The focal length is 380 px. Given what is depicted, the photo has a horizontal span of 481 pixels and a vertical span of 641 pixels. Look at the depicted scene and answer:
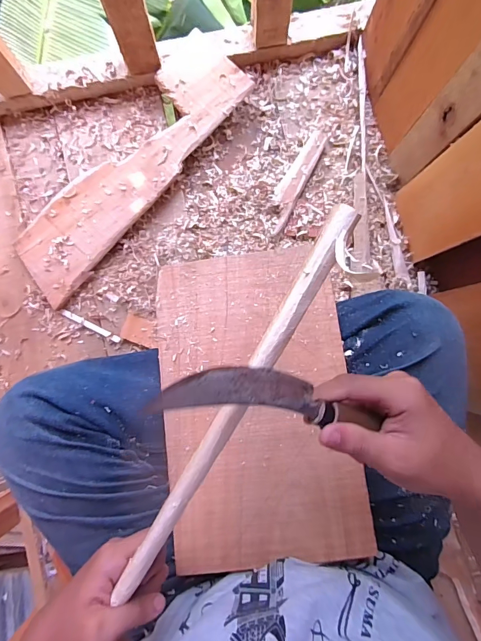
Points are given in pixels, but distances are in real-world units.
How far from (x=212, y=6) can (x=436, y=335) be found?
2.043 m

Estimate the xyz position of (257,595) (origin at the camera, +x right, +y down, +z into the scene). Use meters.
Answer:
(0.015, 0.238, 0.328)

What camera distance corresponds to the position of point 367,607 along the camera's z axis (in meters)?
0.339

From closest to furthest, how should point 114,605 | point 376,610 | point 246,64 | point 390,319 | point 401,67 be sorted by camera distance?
1. point 114,605
2. point 376,610
3. point 390,319
4. point 401,67
5. point 246,64

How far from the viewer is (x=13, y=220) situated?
62.0 centimetres

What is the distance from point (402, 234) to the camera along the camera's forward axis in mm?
602

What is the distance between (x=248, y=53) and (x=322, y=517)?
2.182 ft

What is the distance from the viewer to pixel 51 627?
29.4 cm

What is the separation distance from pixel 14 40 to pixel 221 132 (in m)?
1.010

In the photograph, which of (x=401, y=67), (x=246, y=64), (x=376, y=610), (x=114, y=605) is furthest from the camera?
(x=246, y=64)

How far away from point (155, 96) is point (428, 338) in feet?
1.862

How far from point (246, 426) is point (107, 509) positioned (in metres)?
0.167

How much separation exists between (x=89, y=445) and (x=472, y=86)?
546 millimetres

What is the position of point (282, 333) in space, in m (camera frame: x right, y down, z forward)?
(0.024, 0.007, 0.215)

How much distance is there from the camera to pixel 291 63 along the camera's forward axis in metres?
0.629

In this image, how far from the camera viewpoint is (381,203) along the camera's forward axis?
1.998 feet

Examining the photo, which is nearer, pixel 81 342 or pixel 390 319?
pixel 390 319

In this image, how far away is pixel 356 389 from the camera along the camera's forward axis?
25.1 centimetres

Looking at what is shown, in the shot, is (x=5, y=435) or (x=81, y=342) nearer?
(x=5, y=435)

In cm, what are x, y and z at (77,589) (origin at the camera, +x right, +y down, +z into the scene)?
(-12.8, 21.2, 29.9)

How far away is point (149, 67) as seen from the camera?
22.98 inches

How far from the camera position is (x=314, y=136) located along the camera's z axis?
2.003 feet

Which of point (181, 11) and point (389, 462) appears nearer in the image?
point (389, 462)
